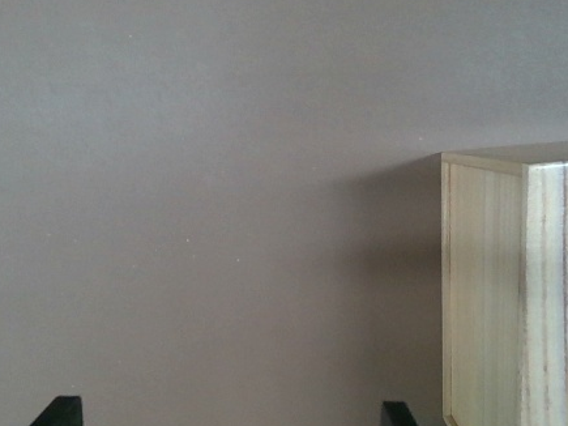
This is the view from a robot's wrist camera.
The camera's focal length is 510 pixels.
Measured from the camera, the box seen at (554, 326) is 0.418m away.
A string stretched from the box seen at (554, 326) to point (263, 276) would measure 0.324m.
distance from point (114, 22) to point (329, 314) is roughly 0.429m
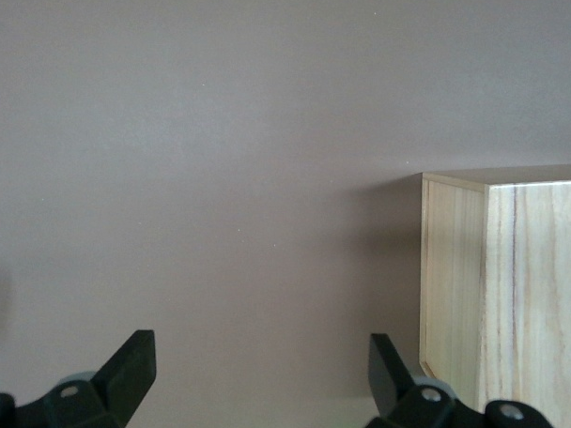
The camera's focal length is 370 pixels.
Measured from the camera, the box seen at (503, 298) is 0.411m away.
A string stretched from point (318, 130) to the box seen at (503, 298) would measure 0.354m.
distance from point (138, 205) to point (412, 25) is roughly 0.532m
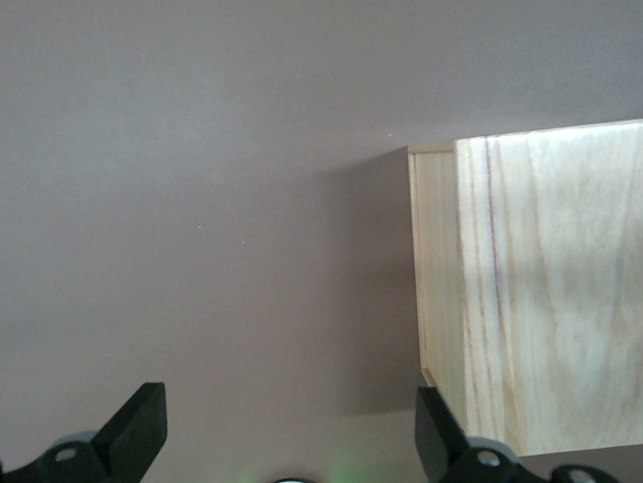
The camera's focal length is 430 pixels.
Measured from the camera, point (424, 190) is 0.551m away.
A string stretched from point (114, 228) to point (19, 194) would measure 0.143m.
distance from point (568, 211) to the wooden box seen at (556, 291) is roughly 0.081m
